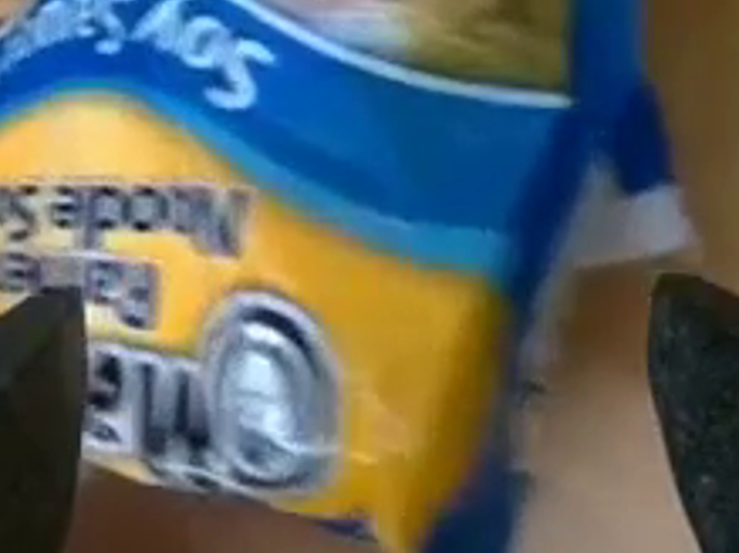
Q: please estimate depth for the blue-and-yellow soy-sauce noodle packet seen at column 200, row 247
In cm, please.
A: About 13.2 cm
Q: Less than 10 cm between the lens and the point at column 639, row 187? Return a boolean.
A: False
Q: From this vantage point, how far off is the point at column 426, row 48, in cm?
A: About 12.0 cm
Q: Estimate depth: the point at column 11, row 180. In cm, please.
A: About 15.4 cm
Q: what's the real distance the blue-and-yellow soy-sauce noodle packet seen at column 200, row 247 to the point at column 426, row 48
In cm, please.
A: About 3.7 cm
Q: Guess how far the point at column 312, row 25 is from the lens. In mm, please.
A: About 126 mm
